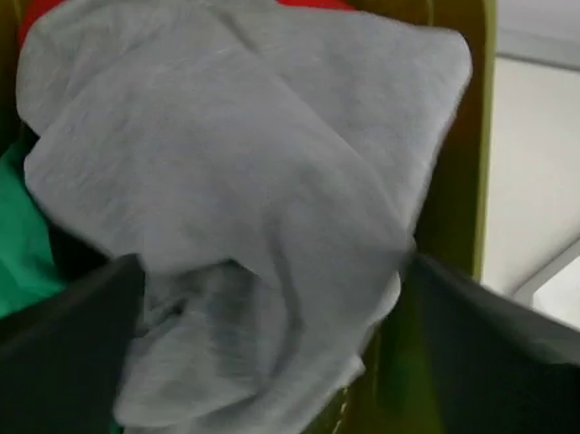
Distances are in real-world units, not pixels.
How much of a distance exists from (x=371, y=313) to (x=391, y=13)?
0.758 ft

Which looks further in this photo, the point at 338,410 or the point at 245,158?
the point at 338,410

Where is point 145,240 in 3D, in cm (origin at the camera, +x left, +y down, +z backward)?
(6.0, 1.0, -21.7)

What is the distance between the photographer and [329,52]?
0.680 feet

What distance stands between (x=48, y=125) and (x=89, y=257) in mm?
75

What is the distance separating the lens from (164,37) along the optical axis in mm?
235

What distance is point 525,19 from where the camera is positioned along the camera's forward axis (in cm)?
43.3

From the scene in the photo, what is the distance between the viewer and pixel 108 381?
12.2 cm

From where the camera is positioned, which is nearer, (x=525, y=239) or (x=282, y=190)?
(x=282, y=190)

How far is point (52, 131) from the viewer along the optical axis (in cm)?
24.2

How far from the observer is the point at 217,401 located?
20.1 cm

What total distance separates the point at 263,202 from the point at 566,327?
4.47 inches

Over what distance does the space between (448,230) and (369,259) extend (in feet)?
0.441

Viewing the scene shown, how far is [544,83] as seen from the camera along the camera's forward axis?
455 mm

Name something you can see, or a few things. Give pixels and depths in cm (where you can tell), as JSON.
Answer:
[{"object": "olive bin", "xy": [471, 37]}, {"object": "crumpled grey garment", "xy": [239, 156], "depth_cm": 19.4}]

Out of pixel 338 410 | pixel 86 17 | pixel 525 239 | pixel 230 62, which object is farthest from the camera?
pixel 525 239

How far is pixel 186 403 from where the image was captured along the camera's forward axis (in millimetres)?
204

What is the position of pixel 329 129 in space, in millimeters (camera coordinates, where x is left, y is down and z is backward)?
(-14, -32, -187)
